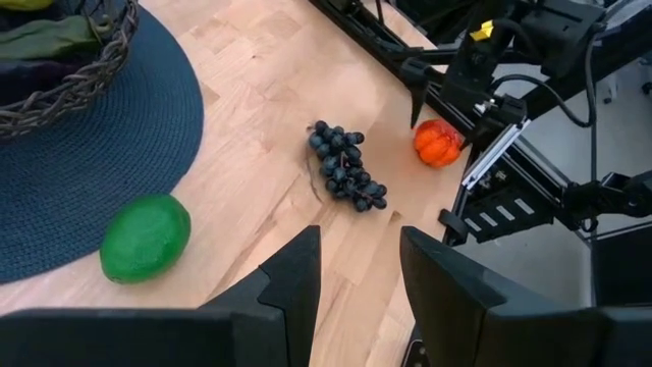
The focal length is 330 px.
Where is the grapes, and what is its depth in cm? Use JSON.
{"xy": [346, 167], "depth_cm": 43.0}
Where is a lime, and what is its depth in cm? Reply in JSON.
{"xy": [146, 238], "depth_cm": 26.7}
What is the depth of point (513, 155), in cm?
65.8
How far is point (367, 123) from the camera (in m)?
0.525
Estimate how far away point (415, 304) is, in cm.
9.1
